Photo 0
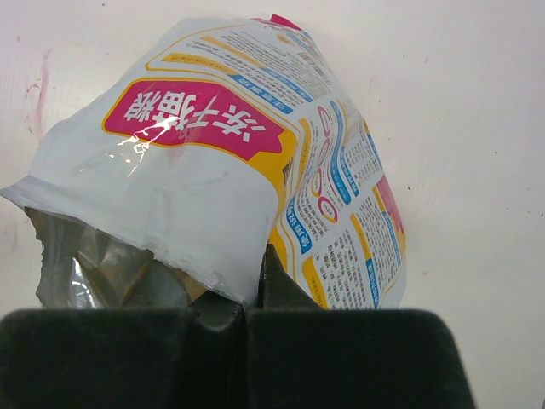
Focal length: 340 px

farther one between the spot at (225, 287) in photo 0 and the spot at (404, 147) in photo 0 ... spot at (404, 147) in photo 0
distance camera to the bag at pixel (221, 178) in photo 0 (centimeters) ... 12.2
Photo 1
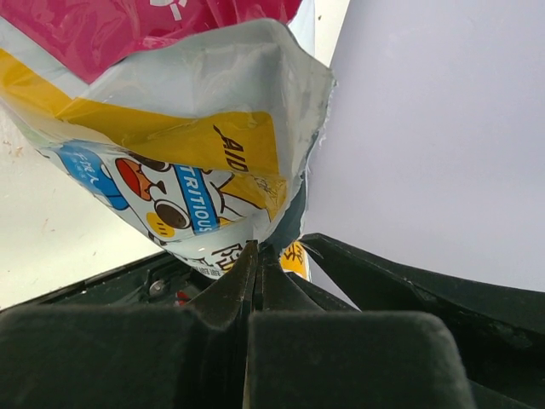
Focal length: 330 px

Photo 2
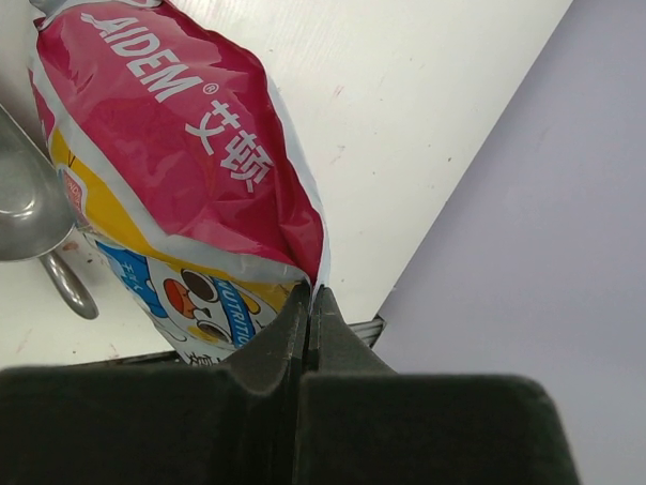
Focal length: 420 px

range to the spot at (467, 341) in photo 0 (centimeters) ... 43.3
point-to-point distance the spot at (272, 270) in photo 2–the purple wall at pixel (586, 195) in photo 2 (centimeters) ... 70.8
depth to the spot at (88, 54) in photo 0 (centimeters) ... 38.8
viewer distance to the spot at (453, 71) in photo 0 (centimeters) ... 40.4
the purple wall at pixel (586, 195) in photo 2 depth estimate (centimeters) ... 68.4
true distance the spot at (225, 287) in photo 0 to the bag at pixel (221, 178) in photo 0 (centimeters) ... 4.3
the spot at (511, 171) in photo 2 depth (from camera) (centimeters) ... 76.6
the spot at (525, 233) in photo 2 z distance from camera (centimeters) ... 74.7
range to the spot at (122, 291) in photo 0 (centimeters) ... 12.5
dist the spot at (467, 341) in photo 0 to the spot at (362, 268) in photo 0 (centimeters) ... 32.6
